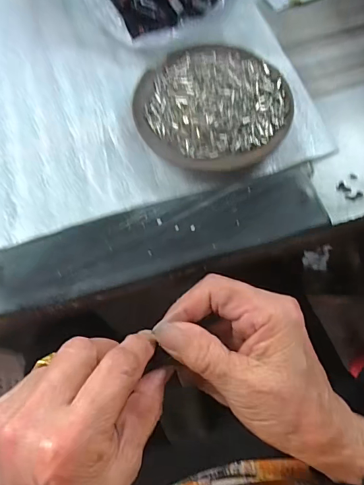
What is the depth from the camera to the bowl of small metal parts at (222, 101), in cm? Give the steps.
Opposite edges: (132, 108), (294, 108)
True size across the line of sight ≈ 12.0 cm
Size in the image = 294 − 132 = 162 px
Focal length ≈ 380 px
Depth = focal length × true size / size in the image = 380 × 12.0 / 162 = 28.1 cm
